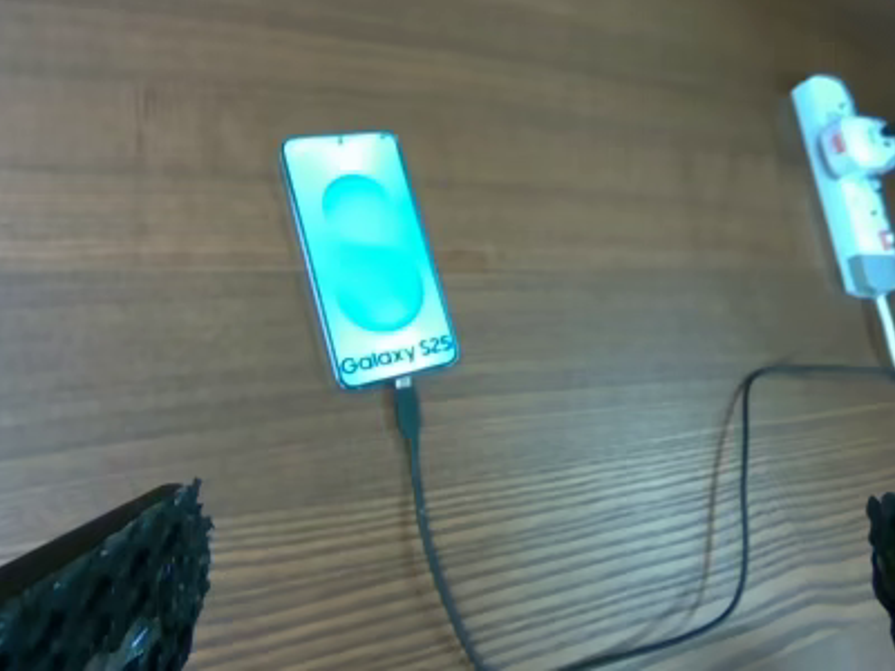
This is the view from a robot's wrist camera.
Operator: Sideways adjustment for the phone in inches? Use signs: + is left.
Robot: +3.8
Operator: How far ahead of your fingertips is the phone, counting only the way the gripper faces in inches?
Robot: 11.1
